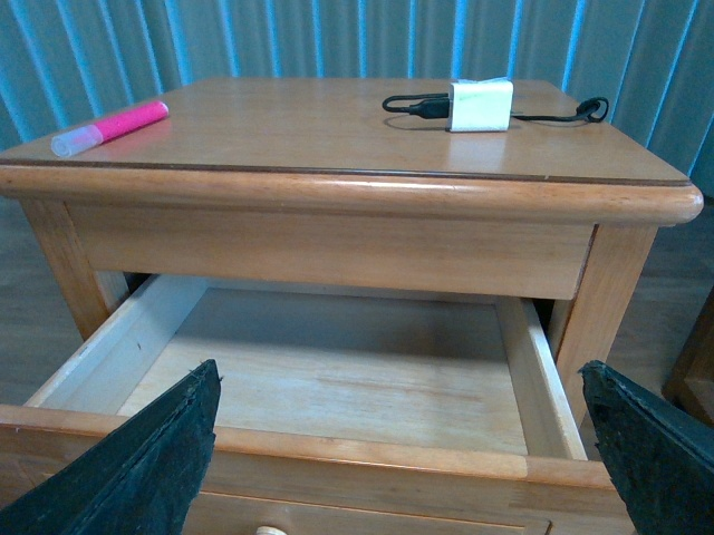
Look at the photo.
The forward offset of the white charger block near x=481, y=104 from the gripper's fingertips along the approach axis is 299 millimeters.
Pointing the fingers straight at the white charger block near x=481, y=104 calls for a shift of 90 millimeters right and 9 millimeters up.
